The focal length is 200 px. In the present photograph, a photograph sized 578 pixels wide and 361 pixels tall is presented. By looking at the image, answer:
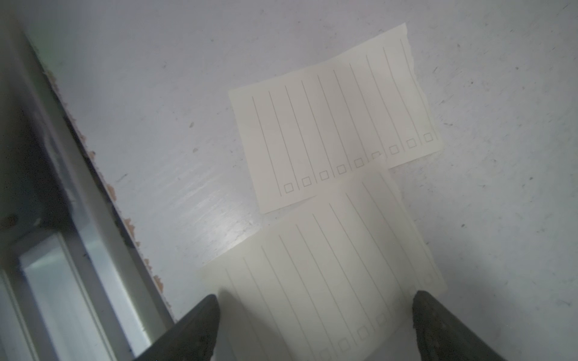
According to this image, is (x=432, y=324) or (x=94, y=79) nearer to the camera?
(x=432, y=324)

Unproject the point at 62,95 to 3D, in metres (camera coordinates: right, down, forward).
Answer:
(-0.141, -0.051, 0.119)

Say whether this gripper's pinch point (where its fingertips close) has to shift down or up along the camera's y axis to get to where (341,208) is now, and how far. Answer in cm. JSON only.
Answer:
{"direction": "up", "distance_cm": 4.1}

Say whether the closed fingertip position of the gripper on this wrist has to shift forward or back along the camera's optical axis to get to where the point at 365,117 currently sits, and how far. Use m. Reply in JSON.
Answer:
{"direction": "forward", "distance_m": 0.022}

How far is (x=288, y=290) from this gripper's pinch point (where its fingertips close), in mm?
13

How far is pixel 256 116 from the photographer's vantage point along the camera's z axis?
11.7cm

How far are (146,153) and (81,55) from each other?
0.252 feet

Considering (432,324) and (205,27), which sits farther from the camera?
(205,27)

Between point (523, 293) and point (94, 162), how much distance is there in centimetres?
23.2

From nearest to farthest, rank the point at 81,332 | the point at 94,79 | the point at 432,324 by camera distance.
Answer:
the point at 432,324
the point at 81,332
the point at 94,79

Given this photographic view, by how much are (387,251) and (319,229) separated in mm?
35

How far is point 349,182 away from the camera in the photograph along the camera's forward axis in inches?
4.31

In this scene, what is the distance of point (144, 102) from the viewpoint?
12.0 cm

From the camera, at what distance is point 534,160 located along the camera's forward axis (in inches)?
4.32

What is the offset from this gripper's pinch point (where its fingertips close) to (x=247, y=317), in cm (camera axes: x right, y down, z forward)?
(-3.1, 0.7, 0.2)

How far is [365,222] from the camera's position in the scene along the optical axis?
0.346 ft

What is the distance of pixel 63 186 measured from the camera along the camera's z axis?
0.11m

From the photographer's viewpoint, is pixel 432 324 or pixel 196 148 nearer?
pixel 432 324

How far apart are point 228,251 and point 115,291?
0.06 metres

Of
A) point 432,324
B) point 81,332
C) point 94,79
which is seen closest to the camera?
point 432,324

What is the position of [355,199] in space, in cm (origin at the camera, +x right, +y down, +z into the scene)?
(2.8, 0.6, 10.8)

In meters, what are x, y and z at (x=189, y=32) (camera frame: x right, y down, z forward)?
(-0.072, -0.092, 0.128)

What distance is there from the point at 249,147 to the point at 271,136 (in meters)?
0.01

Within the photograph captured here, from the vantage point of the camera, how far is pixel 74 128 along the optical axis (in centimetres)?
11.6

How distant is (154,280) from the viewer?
10.2 centimetres

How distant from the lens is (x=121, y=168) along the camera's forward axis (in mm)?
112

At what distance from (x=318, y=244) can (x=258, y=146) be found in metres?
0.06
